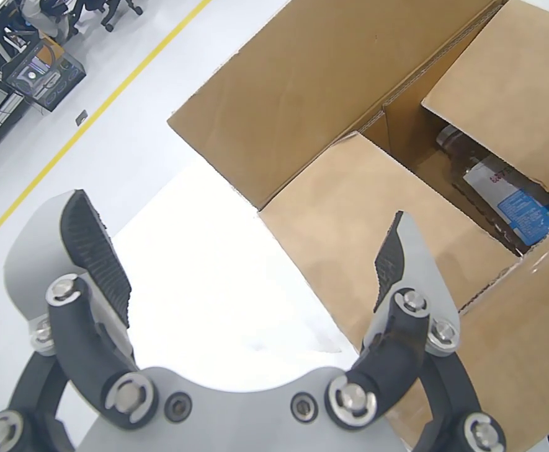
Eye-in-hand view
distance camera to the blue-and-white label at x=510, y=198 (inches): 11.5
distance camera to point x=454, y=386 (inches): 3.3
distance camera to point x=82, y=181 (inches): 67.2
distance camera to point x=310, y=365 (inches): 15.1
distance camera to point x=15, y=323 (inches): 60.5
